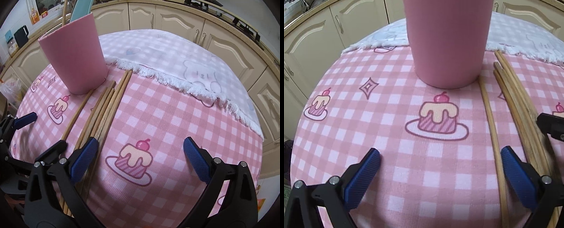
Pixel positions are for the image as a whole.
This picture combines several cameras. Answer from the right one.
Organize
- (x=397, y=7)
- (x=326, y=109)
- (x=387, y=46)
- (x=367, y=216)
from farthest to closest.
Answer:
(x=397, y=7)
(x=387, y=46)
(x=326, y=109)
(x=367, y=216)

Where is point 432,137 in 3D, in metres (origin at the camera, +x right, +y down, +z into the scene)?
(0.007, 0.020, 0.124)

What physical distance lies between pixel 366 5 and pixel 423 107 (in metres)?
1.075

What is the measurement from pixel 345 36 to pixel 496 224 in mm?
1124

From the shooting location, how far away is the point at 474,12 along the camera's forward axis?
8.4 cm

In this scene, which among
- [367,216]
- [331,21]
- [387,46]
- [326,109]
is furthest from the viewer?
[331,21]

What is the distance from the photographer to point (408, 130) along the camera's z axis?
0.130 meters

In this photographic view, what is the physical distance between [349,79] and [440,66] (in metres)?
0.129

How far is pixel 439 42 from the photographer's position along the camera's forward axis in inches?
4.27

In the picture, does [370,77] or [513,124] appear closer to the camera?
[513,124]

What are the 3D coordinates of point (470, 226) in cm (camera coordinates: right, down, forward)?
(3.1, 8.3, 8.0)

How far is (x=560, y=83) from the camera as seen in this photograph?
0.454 ft

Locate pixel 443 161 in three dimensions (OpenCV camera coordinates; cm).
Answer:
(1.5, 3.8, 11.1)

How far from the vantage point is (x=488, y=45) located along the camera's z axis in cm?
18.8

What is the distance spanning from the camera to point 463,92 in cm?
14.7

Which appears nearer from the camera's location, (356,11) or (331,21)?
(331,21)

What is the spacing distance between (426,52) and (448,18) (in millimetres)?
40

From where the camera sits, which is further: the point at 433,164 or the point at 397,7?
the point at 397,7

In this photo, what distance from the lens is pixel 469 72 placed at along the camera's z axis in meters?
0.138

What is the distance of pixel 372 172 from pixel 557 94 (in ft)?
0.728

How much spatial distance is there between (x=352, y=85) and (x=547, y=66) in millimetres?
285

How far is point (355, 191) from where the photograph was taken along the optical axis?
0.074 metres

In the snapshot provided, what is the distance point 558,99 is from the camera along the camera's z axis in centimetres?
12.6
